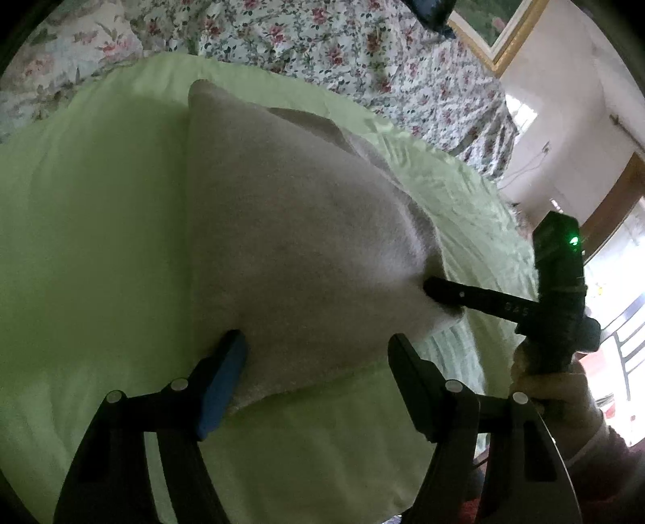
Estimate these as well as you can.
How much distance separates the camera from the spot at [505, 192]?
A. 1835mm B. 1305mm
B. 1305mm

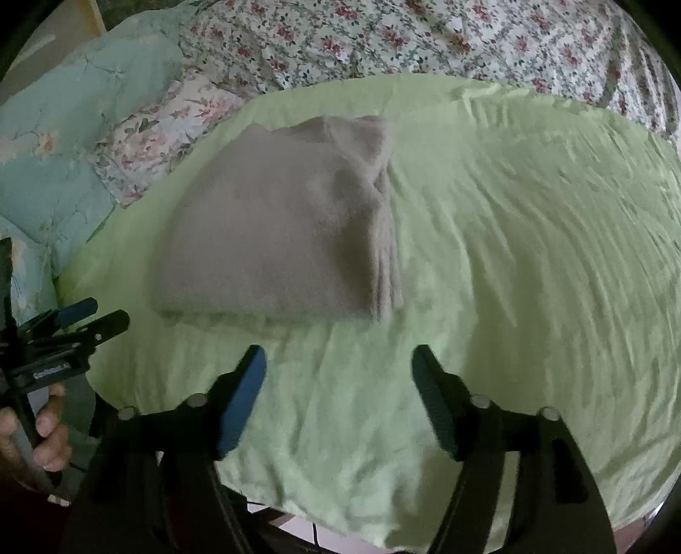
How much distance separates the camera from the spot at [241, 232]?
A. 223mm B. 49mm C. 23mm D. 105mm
A. 223mm

